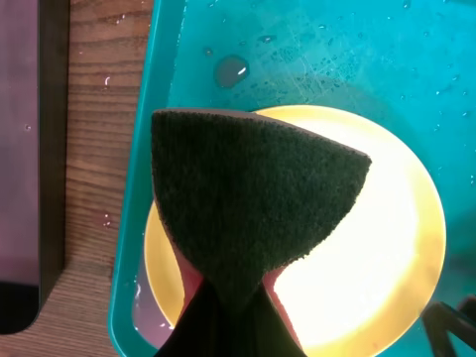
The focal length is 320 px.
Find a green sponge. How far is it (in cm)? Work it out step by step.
Location: (259, 182)
Edges: (152, 122), (307, 253)
Size in the image = √((307 − 152)² + (253 − 122)²) = 203 px
Physical size ≈ 5.1 cm
Distance = focal length × physical size ÷ size in the image = 320 × 5.1 ÷ 203 = 8.0 cm
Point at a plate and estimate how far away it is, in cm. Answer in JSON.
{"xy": [355, 291], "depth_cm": 22.6}
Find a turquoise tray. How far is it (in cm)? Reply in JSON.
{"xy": [428, 64], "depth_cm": 19.4}
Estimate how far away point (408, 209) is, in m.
0.208
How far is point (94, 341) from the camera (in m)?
0.246
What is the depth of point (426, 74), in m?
0.195
